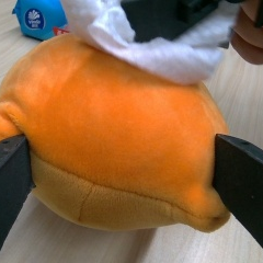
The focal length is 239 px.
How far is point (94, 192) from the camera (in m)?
0.09
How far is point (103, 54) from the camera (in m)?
0.08
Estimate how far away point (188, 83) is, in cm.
8.8
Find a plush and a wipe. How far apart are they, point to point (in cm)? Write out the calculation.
Plush: pixel (108, 120), depth: about 8.1 cm
Wipe: pixel (153, 49), depth: about 8.9 cm
Gap in the image plane: about 3.2 cm
Depth gap = 8.9 - 8.1 = 0.8 cm
Straight-line distance = sqrt(gap in the image plane^2 + depth gap^2) = sqrt(3.2^2 + 0.8^2) = 3.3 cm
